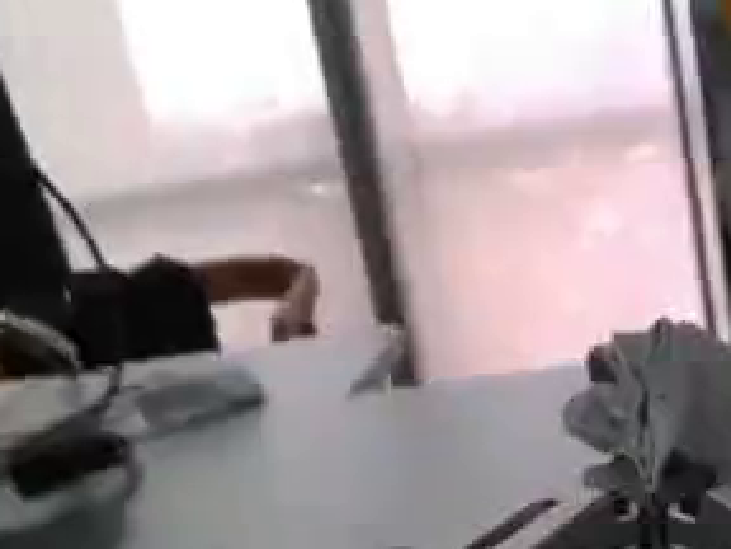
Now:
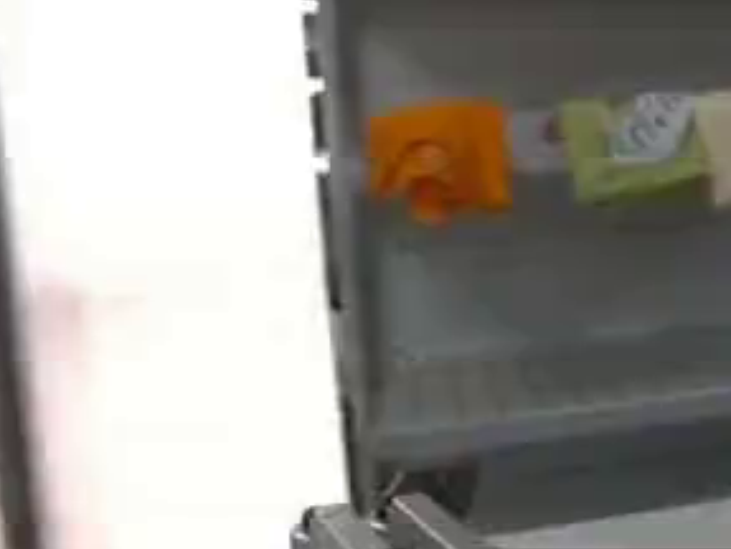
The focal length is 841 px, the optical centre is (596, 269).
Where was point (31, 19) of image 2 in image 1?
out of view
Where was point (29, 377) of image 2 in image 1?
[393, 226]
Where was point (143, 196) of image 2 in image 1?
[474, 57]
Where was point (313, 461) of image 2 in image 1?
[636, 296]
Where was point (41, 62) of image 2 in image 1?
out of view
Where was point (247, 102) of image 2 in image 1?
out of view
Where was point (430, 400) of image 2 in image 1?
out of view
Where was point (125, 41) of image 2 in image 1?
out of view
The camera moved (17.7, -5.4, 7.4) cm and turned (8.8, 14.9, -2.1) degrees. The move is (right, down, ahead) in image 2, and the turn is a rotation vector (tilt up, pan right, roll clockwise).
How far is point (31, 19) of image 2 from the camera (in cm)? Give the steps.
In image 1: out of view, so can't triangulate
Depth ~ 154.1 cm
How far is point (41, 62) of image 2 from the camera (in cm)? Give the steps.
In image 1: out of view, so can't triangulate
Depth ~ 154.8 cm
